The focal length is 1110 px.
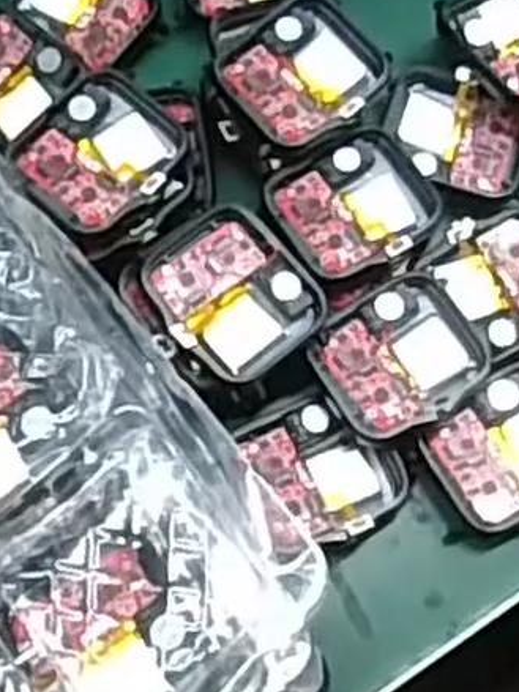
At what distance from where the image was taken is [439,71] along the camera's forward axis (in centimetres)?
33.0

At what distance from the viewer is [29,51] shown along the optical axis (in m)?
0.323

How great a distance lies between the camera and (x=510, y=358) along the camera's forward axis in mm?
300

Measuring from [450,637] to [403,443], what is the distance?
51 millimetres

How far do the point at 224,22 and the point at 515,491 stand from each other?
155 mm

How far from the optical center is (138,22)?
334 millimetres

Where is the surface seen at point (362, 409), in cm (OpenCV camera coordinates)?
(2.7, 1.6, 29.0)

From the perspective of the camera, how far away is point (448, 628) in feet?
0.946

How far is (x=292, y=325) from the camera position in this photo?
0.290 m

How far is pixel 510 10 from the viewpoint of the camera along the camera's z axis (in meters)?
0.331

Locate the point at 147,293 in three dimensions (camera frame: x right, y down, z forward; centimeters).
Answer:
(-2.9, -1.3, 28.4)

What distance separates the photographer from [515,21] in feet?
1.081

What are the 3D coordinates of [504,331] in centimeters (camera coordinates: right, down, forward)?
(6.7, -0.4, 30.6)

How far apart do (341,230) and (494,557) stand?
0.317 feet

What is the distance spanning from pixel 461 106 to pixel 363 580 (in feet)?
0.464

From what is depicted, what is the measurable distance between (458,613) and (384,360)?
6.9 cm

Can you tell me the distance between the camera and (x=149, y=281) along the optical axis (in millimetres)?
285

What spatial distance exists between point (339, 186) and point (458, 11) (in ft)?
0.223
